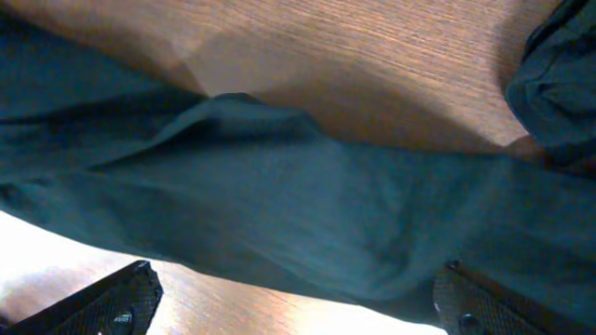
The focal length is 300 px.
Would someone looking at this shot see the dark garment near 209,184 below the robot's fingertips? Nope.
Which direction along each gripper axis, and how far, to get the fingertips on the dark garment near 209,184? 8.6 cm left, 7.0 cm down, 19.3 cm forward.
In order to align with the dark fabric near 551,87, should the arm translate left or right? Right.
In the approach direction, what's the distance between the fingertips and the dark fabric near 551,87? 15.0 cm.
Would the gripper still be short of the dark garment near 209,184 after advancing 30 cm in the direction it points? Nope.
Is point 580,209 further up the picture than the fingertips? Yep.
